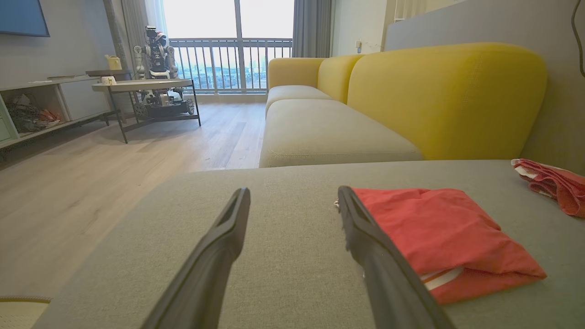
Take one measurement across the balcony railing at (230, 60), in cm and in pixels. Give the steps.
Real span ≈ 85.1 cm
Opposite edges: (230, 38), (230, 92)
Span in pixels = 92 − 38 = 54 px
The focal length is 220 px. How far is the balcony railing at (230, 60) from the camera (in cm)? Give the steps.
Distance from the camera = focal length × real span ÷ span in pixels = 220 × 85.1 ÷ 54 = 346.7 cm
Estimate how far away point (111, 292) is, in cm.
24.2
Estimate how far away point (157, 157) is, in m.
1.570
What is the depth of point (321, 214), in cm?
34.7
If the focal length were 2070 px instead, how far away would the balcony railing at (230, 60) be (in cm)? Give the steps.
Distance from the camera = focal length × real span ÷ span in pixels = 2070 × 85.1 ÷ 54 = 3262.2 cm
